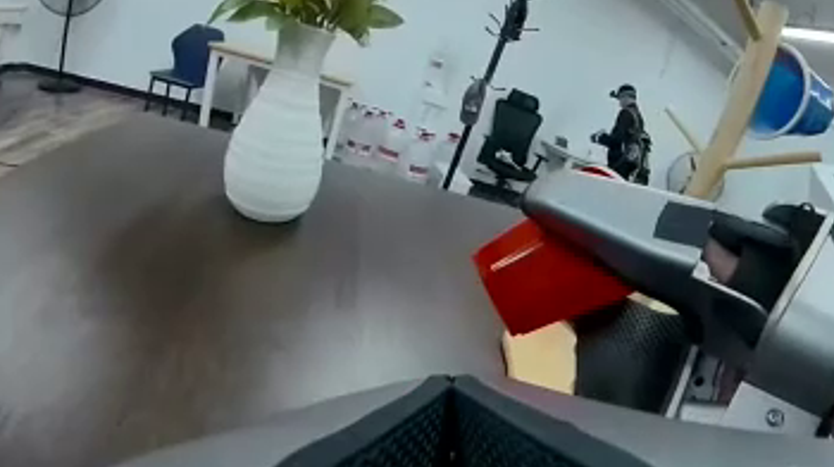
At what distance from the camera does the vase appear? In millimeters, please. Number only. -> 321
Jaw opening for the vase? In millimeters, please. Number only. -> 79
